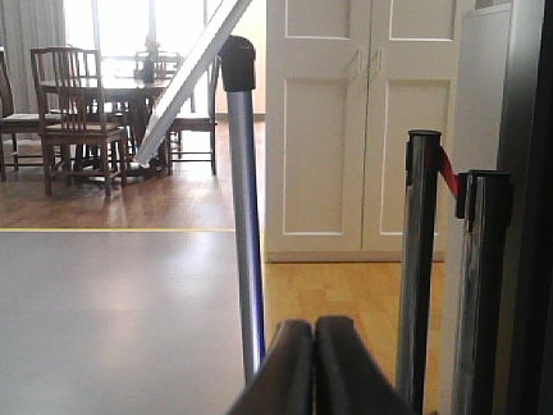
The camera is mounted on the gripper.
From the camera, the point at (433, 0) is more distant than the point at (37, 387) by 0.88 meters.
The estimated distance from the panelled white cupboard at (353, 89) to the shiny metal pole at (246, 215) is 2.57 meters.
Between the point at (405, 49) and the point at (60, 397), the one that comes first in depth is the point at (60, 397).
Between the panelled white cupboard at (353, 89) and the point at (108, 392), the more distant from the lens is the panelled white cupboard at (353, 89).
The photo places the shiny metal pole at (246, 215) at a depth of 0.66 meters.
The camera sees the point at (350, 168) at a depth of 3.24 meters.
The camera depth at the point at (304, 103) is 3.15 meters.
